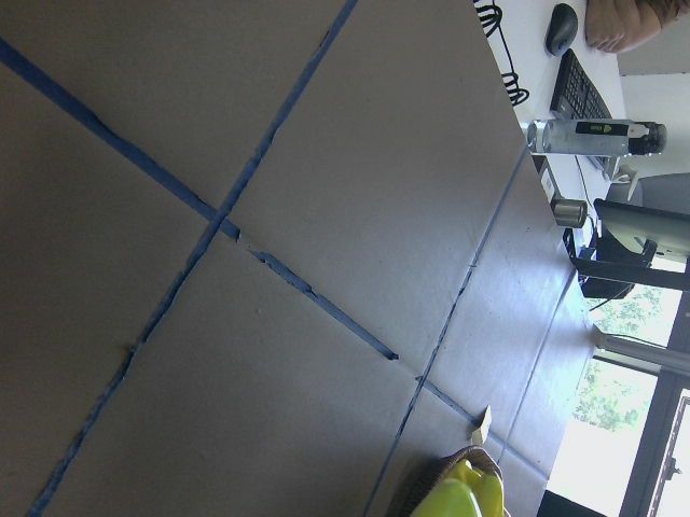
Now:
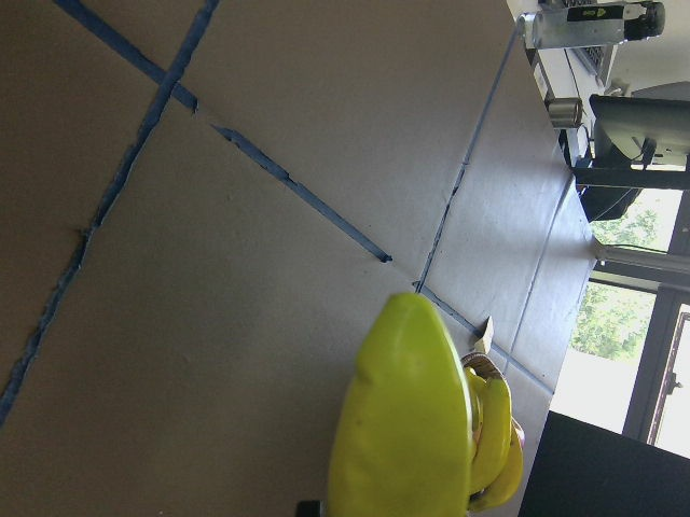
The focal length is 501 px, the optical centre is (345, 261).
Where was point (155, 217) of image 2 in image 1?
[193, 332]
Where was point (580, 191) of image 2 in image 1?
[582, 280]
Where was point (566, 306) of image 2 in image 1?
[565, 392]
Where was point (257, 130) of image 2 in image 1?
[287, 252]
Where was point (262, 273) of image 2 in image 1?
[279, 375]
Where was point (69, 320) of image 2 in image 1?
[110, 425]
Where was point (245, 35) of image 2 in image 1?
[285, 173]
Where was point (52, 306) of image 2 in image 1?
[97, 413]
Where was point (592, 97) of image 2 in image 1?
[596, 201]
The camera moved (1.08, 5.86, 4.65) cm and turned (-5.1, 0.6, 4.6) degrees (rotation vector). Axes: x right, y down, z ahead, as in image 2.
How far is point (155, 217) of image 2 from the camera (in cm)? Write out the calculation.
Match in image 1: (193, 332)
Lens distortion: small
With the camera's turn undone = (193, 332) rotated by (5.1, -0.6, -4.6) degrees = (193, 299)
Disparity in y = 299 - 217 = 82 px
Pixels from centre = 299 - 261 = 38 px
Depth = (focal length * move down - pixels from centre * move ahead) / disparity = (501 * 5.86 - 38 * 4.65) / 82 = (2935.86 - 176.7) / 82 = 2759.16 / 82 = 33.6 cm
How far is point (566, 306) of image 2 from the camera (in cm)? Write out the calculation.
Match in image 1: (565, 392)
Lens distortion: small
With the camera's turn undone = (565, 392) rotated by (5.1, -0.6, -4.6) degrees = (563, 328)
Disparity in y = 328 - 306 = 22 px
Pixels from centre = 328 - 261 = 67 px
Depth = (focal length * move down - pixels from centre * move ahead) / disparity = (501 * 5.86 - 67 * 4.65) / 22 = (2935.86 - 311.55) / 22 = 2624.31 / 22 = 119.3 cm
